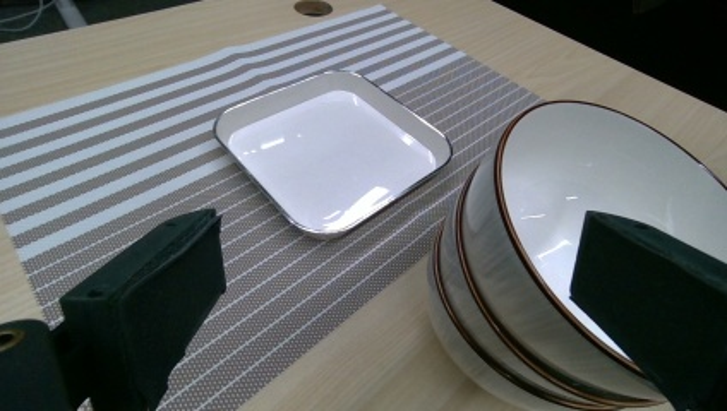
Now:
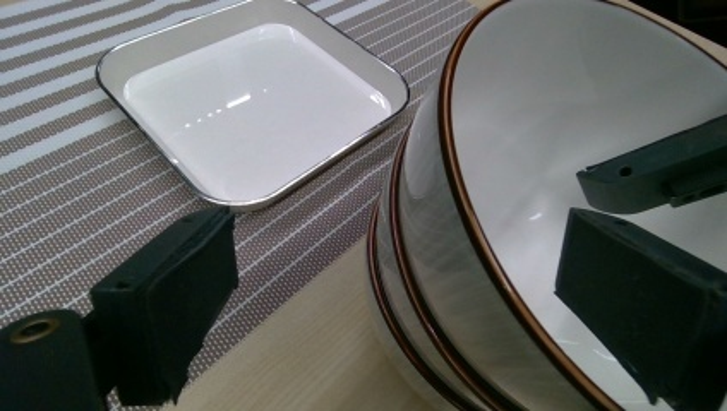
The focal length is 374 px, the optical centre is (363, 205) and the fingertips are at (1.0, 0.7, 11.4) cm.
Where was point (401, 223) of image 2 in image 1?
[465, 248]
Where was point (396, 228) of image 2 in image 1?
[462, 252]
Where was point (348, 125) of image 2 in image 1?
[403, 174]
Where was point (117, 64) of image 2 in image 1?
[228, 121]
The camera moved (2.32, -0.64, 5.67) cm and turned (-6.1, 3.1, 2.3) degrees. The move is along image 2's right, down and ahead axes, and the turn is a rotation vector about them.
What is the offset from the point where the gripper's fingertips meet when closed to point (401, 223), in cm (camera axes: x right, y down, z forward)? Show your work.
In image 1: (465, 248)
Lens distortion: small
With the camera's turn undone = (465, 248) rotated by (6.1, -3.1, -2.3) degrees = (444, 204)
Parallax in x = 444 − 401 = 43 px
Pixels from centre = 444 − 363 = 81 px
Depth = (focal length × move right − pixels from centre × move ahead) ÷ parallax = (374 × 2.32 − 81 × 5.67) ÷ 43 = (867.68 − 459.27) ÷ 43 = 408.41 ÷ 43 = 9.5 cm
Right of the camera = (x − centre x) × depth ÷ focal length = (401 − 363) × 9.5 ÷ 374 = 1.0 cm
Down from the camera = (y − centre y) × depth ÷ focal length = (223 − 205) × 9.5 ÷ 374 = 0.5 cm
Offset = (right, down, depth) − fingertips = (1.0, 0.5, 9.5) − (1.0, 0.7, 11.4) = (0.0, -0.2, -1.9) cm
Between the fingers? yes
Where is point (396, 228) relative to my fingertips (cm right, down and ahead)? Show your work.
In image 1: (462, 252)
Lens distortion: small
With the camera's turn undone = (462, 252) rotated by (6.1, -3.1, -2.3) degrees = (441, 208)
Parallax in x = 441 − 396 = 45 px
Pixels from centre = 441 − 363 = 78 px
Depth = (focal length × move right − pixels from centre × move ahead) ÷ parallax = (374 × 2.32 − 78 × 5.67) ÷ 45 = (867.68 − 442.26) ÷ 45 = 425.42 ÷ 45 = 9.5 cm
Right of the camera = (x − centre x) × depth ÷ focal length = (396 − 363) × 9.5 ÷ 374 = 0.8 cm
Down from the camera = (y − centre y) × depth ÷ focal length = (228 − 205) × 9.5 ÷ 374 = 0.6 cm
Offset = (right, down, depth) − fingertips = (0.8, 0.6, 9.5) − (1.0, 0.7, 11.4) = (-0.2, -0.1, -1.9) cm
Between the fingers? yes
